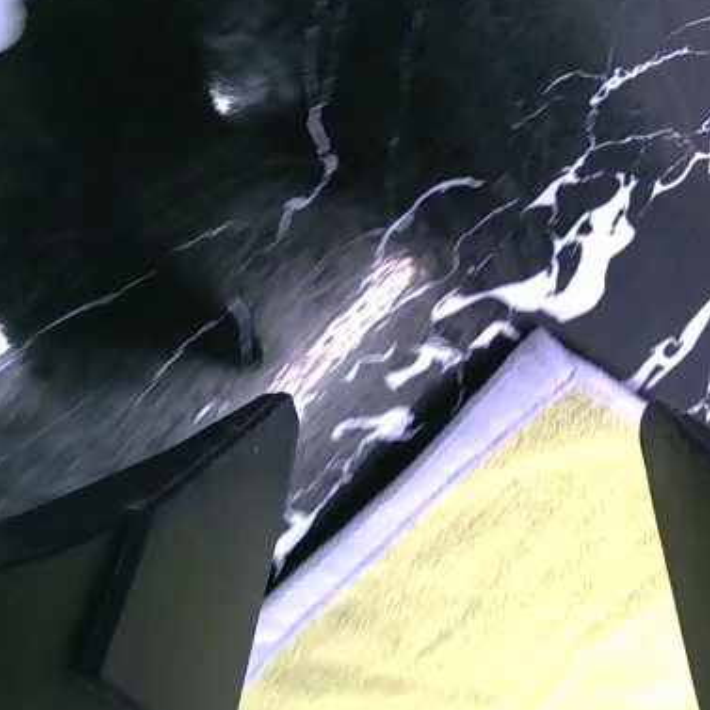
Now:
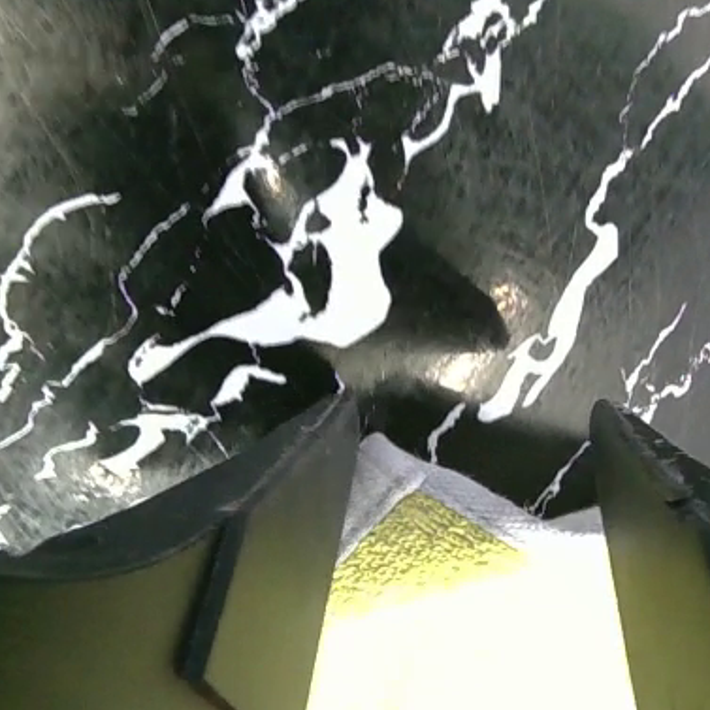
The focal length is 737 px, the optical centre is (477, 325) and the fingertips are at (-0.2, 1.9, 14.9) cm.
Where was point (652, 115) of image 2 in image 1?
out of view
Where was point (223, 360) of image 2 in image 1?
[489, 315]
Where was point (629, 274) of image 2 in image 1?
out of view
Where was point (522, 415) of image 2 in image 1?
[644, 393]
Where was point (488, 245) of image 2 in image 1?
[673, 266]
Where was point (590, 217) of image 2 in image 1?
out of view
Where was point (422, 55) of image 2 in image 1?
[689, 127]
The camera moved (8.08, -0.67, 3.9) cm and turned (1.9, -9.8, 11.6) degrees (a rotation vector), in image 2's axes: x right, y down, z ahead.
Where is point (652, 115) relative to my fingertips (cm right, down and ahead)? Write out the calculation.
Same point in image 1: out of view, so can't triangulate
Depth by eye ≈ 15.6 cm
Right of the camera = (x - centre x) · depth / focal length = (652 - 477) · 15.6 / 737 = 3.7 cm
Down from the camera = (y - centre y) · depth / focal length = (115 - 325) · 15.6 / 737 = -4.4 cm
From the fingertips = (right, down, depth) - fingertips = (3.7, -4.4, 15.6) - (-0.2, 1.9, 14.9) = (3.9, -6.3, 0.7) cm
If I closed now, would that point be between the fingertips? no
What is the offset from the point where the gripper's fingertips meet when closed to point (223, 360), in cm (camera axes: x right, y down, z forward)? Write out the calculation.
Same point in image 1: (489, 315)
Lens distortion: small
Without the rotation = (489, 315) rotated by (-1.9, 9.8, -11.6) degrees = (616, 324)
Shift in x = 616 - 223 = 393 px
Pixels from centre = 616 - 477 = 139 px
Depth = (focal length · move right - pixels from centre · move ahead) / shift = (737 · 8.08 - 139 · 3.9) / 393 = (5954.96 - 542.1) / 393 = 5412.86 / 393 = 13.8 cm
Right of the camera = (x - centre x) · depth / focal length = (223 - 477) · 13.8 / 737 = -4.8 cm
Down from the camera = (y - centre y) · depth / focal length = (360 - 325) · 13.8 / 737 = 0.7 cm
From the fingertips = (right, down, depth) - fingertips = (-4.8, 0.7, 13.8) - (-0.2, 1.9, 14.9) = (-4.6, -1.2, -1.1) cm
If I closed now, would that point be between the fingertips? maybe
